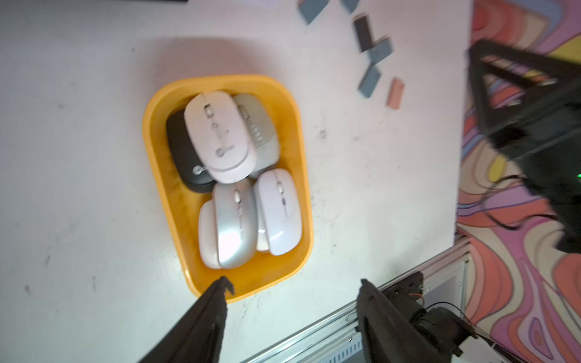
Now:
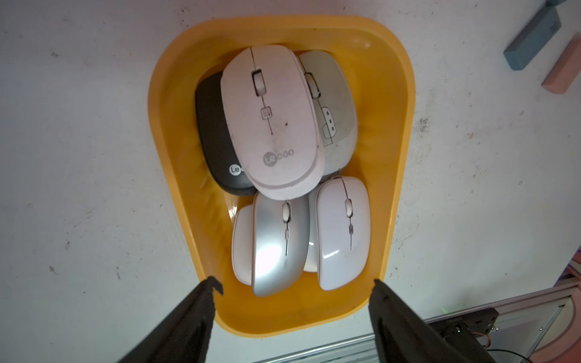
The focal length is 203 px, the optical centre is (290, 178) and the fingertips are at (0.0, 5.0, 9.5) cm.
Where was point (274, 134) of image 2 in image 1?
[220, 138]
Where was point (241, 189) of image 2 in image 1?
[202, 184]
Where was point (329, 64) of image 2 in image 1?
[253, 100]
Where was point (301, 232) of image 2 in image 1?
[251, 214]
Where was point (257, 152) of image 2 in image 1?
[211, 149]
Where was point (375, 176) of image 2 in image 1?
[295, 166]
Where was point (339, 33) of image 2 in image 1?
[254, 83]
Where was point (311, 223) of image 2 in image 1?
[257, 205]
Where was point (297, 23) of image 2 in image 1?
[227, 79]
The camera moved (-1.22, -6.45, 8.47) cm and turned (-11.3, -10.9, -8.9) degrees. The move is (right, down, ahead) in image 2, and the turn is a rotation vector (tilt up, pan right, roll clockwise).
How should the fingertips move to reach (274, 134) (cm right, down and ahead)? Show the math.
In image 1: (220, 138)
Lens distortion: small
Corrected for the turn = (220, 138) rotated by (11.3, 10.9, 8.9) degrees = (268, 89)
Disparity in y = 89 - 134 = -45 px
Pixels from centre = 89 - 178 = -89 px
Depth = (focal length × move down - pixels from centre × move ahead) / disparity = (203 × (-6.45) - (-89) × 8.47) / (-45) = (-1309.35 - (-753.83)) / (-45) = -555.52 / (-45) = 12.3 cm
Right of the camera ≈ -1.0 cm
Down from the camera ≈ -2.5 cm
From the fingertips = (right, down, depth) - fingertips = (-1.0, -2.5, 12.3) - (0.0, 5.0, 9.5) = (-1.0, -7.5, 2.8) cm
Would closing now pinch that exact spot? no
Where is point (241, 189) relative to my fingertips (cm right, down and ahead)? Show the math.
In image 1: (202, 184)
Lens distortion: small
Corrected for the turn = (202, 184) rotated by (11.3, 10.9, 8.9) degrees = (247, 134)
Disparity in y = 134 - 189 = -55 px
Pixels from centre = 134 - 178 = -44 px
Depth = (focal length × move down - pixels from centre × move ahead) / disparity = (203 × (-6.45) - (-44) × 8.47) / (-55) = (-1309.35 - (-372.68)) / (-55) = -936.67 / (-55) = 17.0 cm
Right of the camera = (x - centre x) × depth / focal length = (241 - 290) × 17.0 / 203 = -4.1 cm
Down from the camera = (y - centre y) × depth / focal length = (189 - 178) × 17.0 / 203 = 0.9 cm
From the fingertips = (right, down, depth) - fingertips = (-4.1, 0.9, 17.0) - (0.0, 5.0, 9.5) = (-4.1, -4.1, 7.5) cm
Would closing now pinch that exact spot? no
